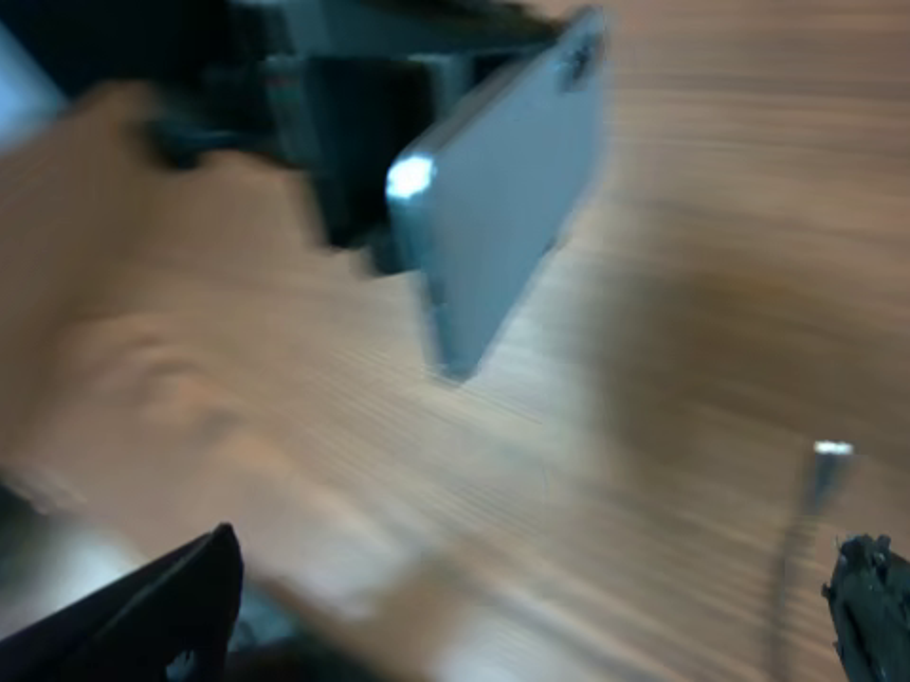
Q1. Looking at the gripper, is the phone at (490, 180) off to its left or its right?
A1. left

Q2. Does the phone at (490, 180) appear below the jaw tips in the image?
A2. no

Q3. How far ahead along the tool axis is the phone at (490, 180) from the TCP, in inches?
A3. 4

